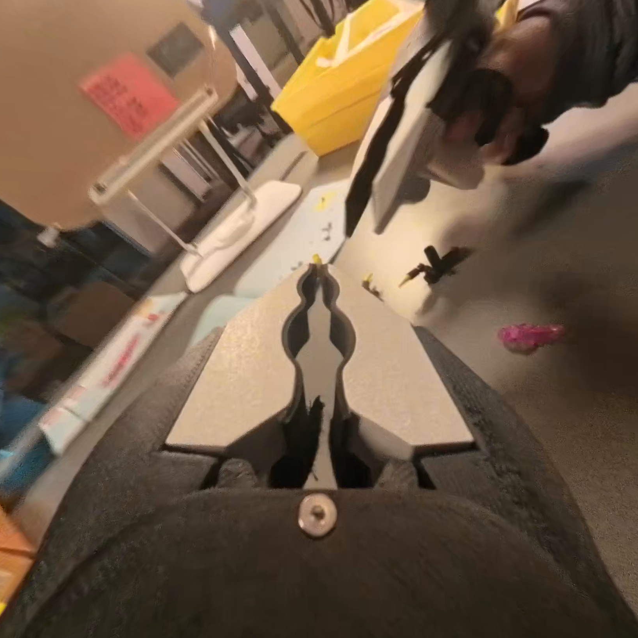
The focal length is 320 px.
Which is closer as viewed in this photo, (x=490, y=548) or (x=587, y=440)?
(x=490, y=548)

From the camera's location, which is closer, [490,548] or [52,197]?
[490,548]

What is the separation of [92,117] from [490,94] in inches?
17.24

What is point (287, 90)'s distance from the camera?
0.457 meters

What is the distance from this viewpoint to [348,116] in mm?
422

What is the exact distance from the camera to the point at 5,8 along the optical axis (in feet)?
1.077

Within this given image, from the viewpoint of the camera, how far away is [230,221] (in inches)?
21.10

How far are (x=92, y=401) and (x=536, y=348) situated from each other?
0.481 meters

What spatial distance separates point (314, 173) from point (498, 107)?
340 mm

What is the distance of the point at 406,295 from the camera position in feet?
0.748

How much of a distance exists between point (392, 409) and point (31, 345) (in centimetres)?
319.0

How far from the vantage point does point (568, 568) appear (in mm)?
50

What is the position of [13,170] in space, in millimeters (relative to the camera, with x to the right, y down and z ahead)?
(-342, -168, 347)

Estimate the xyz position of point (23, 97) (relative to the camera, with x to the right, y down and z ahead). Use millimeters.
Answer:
(-332, -250, 343)

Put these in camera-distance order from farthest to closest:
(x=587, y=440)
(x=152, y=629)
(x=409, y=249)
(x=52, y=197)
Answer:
(x=52, y=197) → (x=409, y=249) → (x=587, y=440) → (x=152, y=629)

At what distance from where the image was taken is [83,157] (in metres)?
0.371

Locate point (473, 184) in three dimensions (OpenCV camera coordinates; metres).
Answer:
(0.091, -0.080, 0.180)

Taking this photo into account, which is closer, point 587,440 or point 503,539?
point 503,539

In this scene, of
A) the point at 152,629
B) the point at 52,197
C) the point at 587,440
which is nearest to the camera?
the point at 152,629

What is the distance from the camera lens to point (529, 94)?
18.3cm

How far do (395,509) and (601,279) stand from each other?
0.178 metres

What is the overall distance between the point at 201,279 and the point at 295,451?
13.18 inches

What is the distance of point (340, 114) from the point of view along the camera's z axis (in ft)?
1.379
